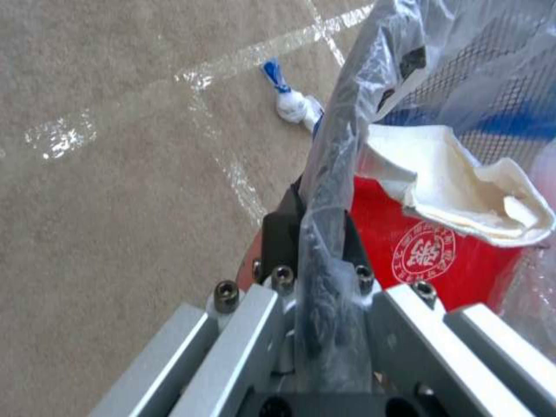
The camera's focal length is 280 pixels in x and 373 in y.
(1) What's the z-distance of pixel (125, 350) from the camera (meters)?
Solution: 0.370 meters
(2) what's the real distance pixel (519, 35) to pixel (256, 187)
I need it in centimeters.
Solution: 45.8 centimeters
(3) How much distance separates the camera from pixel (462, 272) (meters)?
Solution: 0.169 meters
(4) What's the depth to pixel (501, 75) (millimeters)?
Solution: 151 millimeters
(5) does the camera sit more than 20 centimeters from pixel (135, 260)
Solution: yes
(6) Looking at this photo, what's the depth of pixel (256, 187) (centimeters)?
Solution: 56.6 centimeters
